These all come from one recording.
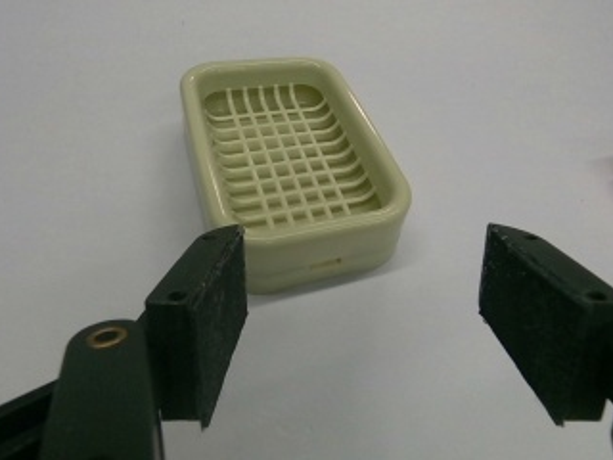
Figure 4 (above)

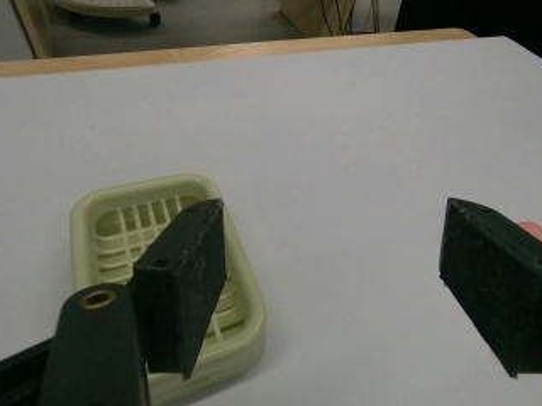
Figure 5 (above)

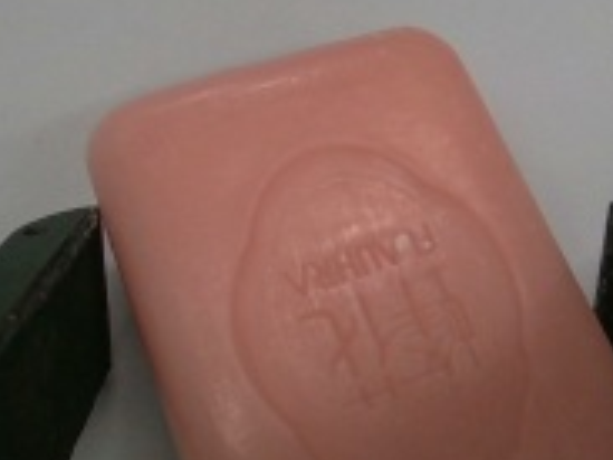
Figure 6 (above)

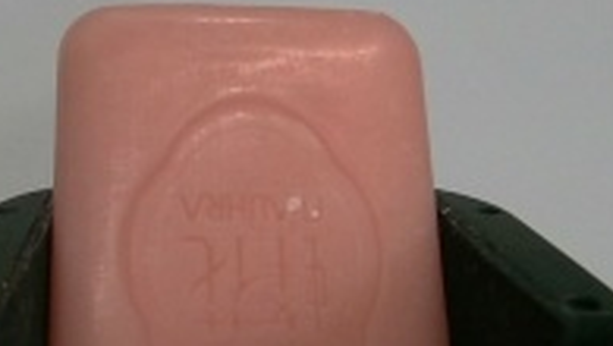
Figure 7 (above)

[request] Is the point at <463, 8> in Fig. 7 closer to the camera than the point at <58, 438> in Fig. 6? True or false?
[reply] False
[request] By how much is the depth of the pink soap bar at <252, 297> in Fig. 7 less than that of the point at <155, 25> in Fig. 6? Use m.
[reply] 0.048 m
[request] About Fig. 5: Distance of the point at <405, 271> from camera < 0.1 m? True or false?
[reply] False
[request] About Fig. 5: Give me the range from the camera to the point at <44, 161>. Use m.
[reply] 0.280 m
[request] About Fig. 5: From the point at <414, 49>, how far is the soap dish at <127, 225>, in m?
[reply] 0.445 m
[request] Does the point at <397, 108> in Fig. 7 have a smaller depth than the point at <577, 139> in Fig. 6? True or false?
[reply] True
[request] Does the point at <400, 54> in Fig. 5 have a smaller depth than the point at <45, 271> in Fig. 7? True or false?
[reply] False
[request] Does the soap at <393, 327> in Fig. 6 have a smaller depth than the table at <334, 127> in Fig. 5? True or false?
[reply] True
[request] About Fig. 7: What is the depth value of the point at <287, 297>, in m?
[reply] 0.078 m
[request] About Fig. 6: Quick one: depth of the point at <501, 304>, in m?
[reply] 0.087 m
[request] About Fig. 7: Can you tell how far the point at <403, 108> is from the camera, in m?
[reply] 0.090 m
